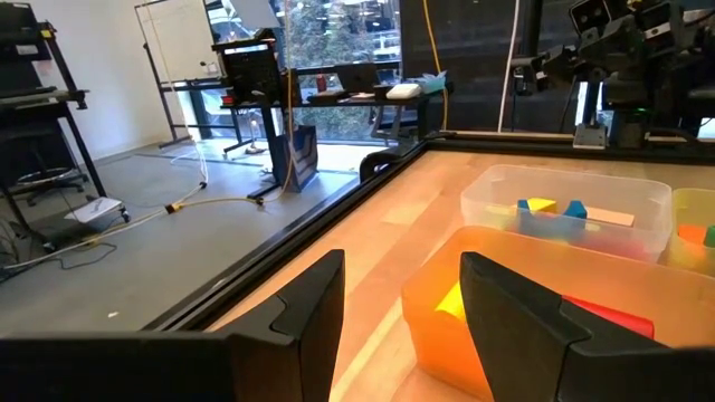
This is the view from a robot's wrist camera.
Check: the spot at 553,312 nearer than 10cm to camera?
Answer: Yes
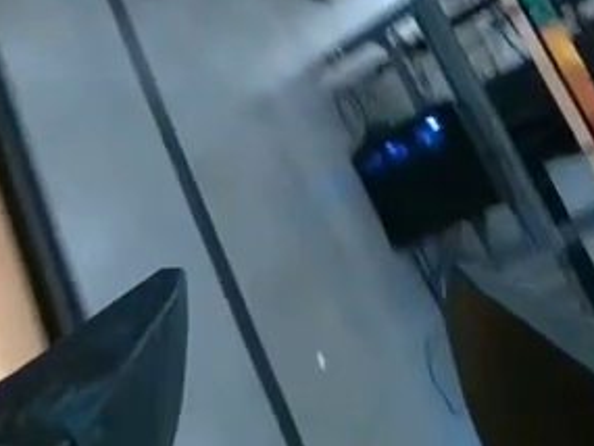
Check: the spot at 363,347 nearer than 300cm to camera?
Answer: Yes
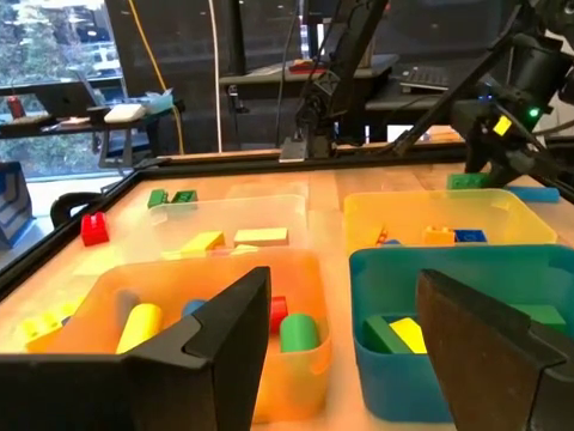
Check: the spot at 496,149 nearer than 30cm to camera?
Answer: No
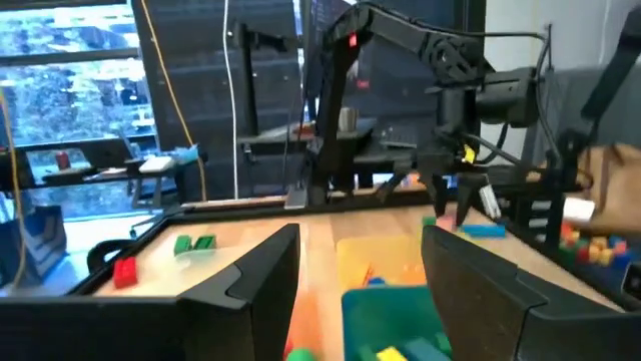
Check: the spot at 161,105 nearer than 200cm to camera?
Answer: No
